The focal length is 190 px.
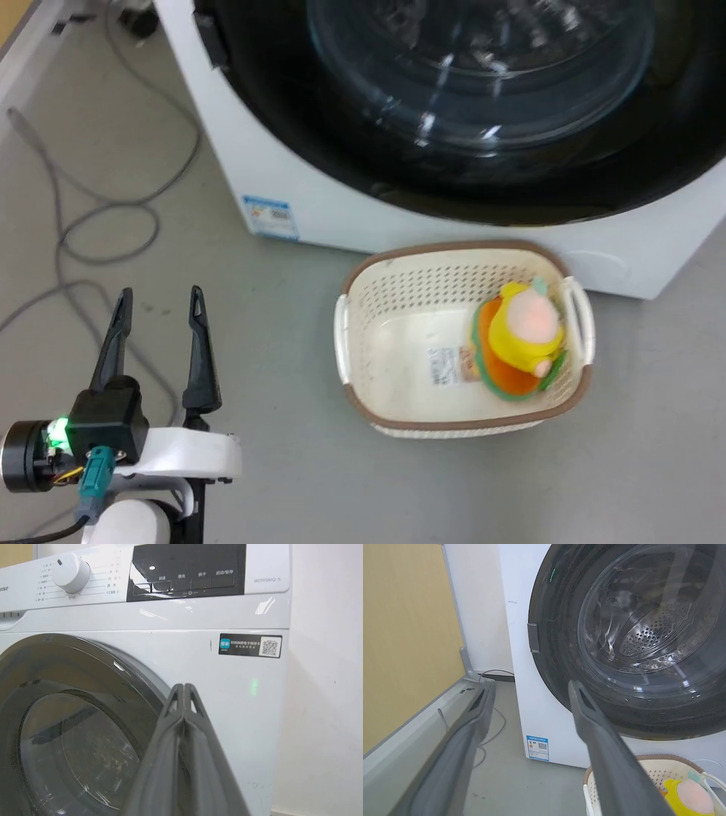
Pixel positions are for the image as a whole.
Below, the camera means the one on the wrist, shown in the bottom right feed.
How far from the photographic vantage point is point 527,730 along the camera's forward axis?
0.57 metres

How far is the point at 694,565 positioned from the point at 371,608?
0.90 meters

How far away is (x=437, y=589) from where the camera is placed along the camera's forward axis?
2.735 feet

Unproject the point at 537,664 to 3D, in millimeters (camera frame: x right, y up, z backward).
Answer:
(-16, 34, -407)

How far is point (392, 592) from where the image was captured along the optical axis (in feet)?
2.08

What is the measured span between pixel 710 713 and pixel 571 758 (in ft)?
1.24

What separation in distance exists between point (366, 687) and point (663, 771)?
971mm

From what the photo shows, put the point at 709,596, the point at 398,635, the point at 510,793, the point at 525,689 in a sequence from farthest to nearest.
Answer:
the point at 398,635 > the point at 510,793 > the point at 525,689 > the point at 709,596

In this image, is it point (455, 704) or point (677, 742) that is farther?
point (455, 704)

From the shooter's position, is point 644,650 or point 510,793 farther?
point 510,793

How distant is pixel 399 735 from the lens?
2.470 ft

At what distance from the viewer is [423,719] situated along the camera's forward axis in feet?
2.83

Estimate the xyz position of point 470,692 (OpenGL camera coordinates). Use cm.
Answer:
(-44.4, -7.7, -108.8)

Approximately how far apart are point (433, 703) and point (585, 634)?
859mm

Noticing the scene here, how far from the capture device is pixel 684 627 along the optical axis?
0.38 metres

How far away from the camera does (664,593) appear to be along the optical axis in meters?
0.35

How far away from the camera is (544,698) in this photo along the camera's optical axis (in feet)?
1.60
